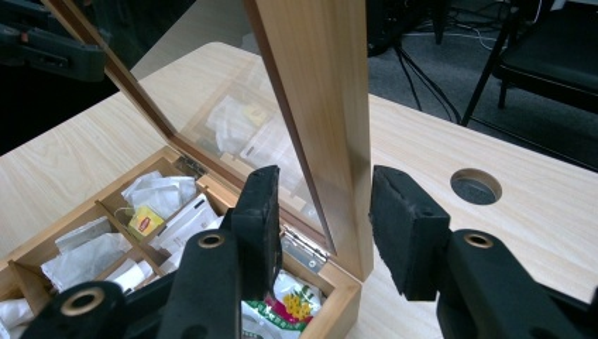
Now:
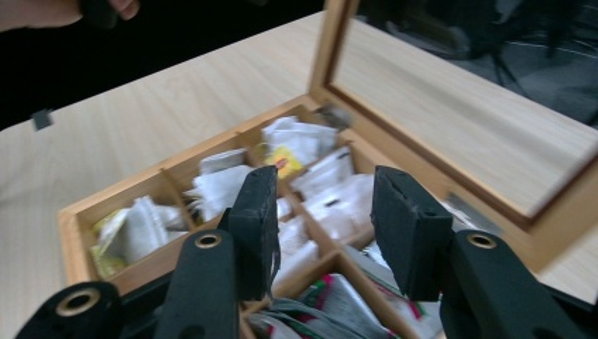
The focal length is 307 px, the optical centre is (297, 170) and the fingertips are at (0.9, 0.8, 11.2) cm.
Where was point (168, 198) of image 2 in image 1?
[18, 291]
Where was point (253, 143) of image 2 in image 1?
[113, 209]
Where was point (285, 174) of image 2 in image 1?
[147, 234]
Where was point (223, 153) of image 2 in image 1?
[81, 227]
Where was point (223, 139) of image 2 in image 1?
[82, 210]
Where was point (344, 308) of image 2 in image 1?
out of view
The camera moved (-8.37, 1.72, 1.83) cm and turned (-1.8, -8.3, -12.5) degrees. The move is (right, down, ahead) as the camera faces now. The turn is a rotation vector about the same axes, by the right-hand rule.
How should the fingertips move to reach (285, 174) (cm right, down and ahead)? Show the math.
Match in image 1: (147, 234)
Lens distortion: small
Corrected for the turn = (147, 234) rotated by (1.8, 8.3, 12.5) degrees = (191, 193)
Shift in x = 191 - 285 = -94 px
Pixels from centre = 191 - 297 = -106 px
Depth = (focal length · move right - pixels from centre · move ahead) / shift = (307 · (-8.37) - (-106) · 1.83) / (-94) = (-2569.59 - (-193.98)) / (-94) = -2375.61 / (-94) = 25.3 cm
Right of the camera = (x - centre x) · depth / focal length = (285 - 297) · 25.3 / 307 = -1.0 cm
Down from the camera = (y - centre y) · depth / focal length = (174 - 170) · 25.3 / 307 = 0.3 cm
Offset = (right, down, depth) - fingertips = (-1.0, 0.3, 25.3) - (0.9, 0.8, 11.2) = (-1.9, -0.5, 14.1) cm
Would the fingertips close on that exact spot? no
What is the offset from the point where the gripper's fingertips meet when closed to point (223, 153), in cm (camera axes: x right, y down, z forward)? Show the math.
Match in image 1: (81, 227)
Lens distortion: small
Corrected for the turn = (81, 227) rotated by (1.8, 8.3, 12.5) degrees = (137, 174)
Shift in x = 137 - 223 = -86 px
Pixels from centre = 137 - 297 = -160 px
Depth = (focal length · move right - pixels from centre · move ahead) / shift = (307 · (-8.37) - (-160) · 1.83) / (-86) = (-2569.59 - (-292.8)) / (-86) = -2276.79 / (-86) = 26.5 cm
Right of the camera = (x - centre x) · depth / focal length = (223 - 297) · 26.5 / 307 = -6.4 cm
Down from the camera = (y - centre y) · depth / focal length = (153 - 170) · 26.5 / 307 = -1.5 cm
Offset = (right, down, depth) - fingertips = (-6.4, -1.5, 26.5) - (0.9, 0.8, 11.2) = (-7.3, -2.3, 15.3) cm
Would the fingertips close on that exact spot? no
